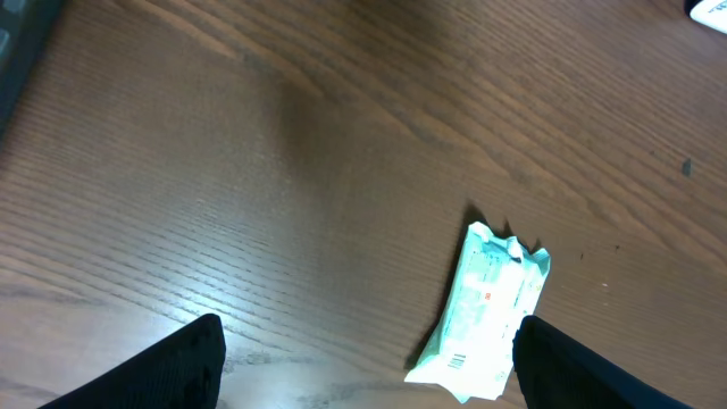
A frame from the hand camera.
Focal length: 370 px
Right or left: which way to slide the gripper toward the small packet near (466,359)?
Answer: Right, judging by the image.
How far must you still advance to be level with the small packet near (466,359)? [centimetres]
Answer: Around 12.6 centimetres to go.
